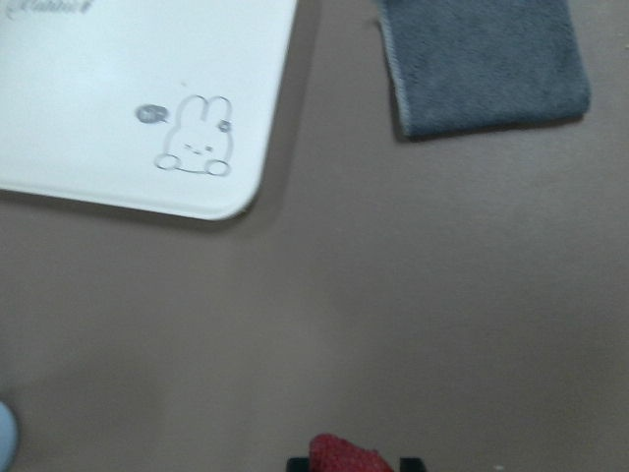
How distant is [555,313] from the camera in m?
0.276

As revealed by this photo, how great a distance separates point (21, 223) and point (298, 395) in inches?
10.22

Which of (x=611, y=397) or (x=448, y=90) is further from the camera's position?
(x=448, y=90)

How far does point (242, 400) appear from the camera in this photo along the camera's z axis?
298 mm

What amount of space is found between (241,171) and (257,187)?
0.062 ft

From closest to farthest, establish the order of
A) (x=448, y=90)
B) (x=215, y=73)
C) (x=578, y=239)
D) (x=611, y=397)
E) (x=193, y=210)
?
(x=611, y=397)
(x=578, y=239)
(x=448, y=90)
(x=193, y=210)
(x=215, y=73)

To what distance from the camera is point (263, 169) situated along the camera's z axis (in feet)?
1.088

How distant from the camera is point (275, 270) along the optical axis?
1.030 feet

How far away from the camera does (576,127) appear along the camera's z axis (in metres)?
0.297

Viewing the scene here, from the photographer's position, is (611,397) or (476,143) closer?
(611,397)

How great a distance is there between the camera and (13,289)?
1.146ft

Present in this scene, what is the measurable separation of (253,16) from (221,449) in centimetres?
32.1

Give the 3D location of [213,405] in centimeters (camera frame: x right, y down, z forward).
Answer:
(-6.8, 11.3, 30.1)

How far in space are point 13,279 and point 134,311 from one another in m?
0.109

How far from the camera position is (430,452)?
10.67 inches

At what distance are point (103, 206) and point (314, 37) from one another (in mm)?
207

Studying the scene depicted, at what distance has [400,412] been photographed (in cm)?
27.9

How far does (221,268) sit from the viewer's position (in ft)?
1.055

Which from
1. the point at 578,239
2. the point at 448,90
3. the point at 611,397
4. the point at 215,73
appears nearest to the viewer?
the point at 611,397

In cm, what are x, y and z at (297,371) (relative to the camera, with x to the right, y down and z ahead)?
(-1.2, 8.9, 29.6)

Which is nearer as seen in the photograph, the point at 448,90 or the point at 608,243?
the point at 608,243

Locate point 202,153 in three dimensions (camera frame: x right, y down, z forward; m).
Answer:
(-0.085, -0.061, 0.343)

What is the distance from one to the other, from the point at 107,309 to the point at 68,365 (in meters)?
0.048
